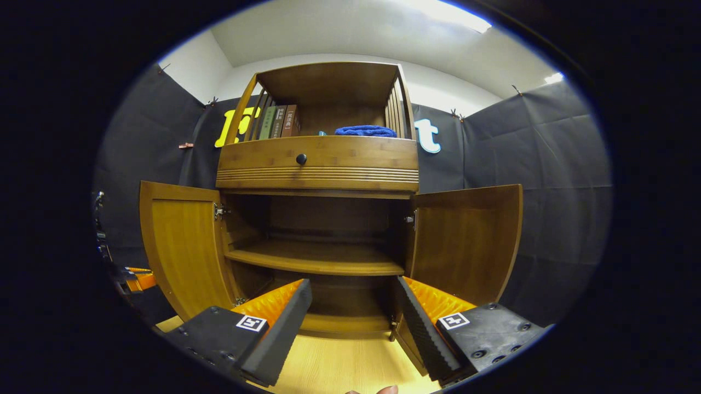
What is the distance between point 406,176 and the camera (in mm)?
410

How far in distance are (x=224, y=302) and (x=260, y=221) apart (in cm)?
44.2

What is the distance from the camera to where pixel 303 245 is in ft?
2.258

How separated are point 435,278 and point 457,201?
0.596 feet

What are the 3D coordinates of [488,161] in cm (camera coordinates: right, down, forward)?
(91.8, -30.6, 89.2)

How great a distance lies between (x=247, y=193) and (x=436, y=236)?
0.460 m

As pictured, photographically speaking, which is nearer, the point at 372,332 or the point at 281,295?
the point at 281,295

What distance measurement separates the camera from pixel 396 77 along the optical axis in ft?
1.754

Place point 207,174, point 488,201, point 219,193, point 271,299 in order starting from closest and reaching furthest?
point 271,299
point 488,201
point 219,193
point 207,174

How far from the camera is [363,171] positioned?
16.06 inches

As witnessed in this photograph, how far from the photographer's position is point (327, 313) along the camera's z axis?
58.3 cm

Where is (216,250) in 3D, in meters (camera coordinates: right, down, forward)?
(-0.389, 0.162, 0.378)

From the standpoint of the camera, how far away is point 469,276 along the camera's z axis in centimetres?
20.0

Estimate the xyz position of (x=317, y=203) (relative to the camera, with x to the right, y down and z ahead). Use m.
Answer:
(-0.165, 0.011, 0.830)

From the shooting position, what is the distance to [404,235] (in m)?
0.504

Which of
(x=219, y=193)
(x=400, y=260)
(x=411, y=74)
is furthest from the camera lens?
(x=411, y=74)

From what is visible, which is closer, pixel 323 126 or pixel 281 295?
pixel 281 295

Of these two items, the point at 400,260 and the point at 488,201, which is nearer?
the point at 488,201

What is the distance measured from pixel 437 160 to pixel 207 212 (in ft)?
4.212

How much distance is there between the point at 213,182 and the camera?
780 millimetres

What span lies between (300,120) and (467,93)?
78.00 inches

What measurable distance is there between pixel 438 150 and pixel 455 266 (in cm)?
108.9

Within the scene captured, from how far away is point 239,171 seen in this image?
39.5cm
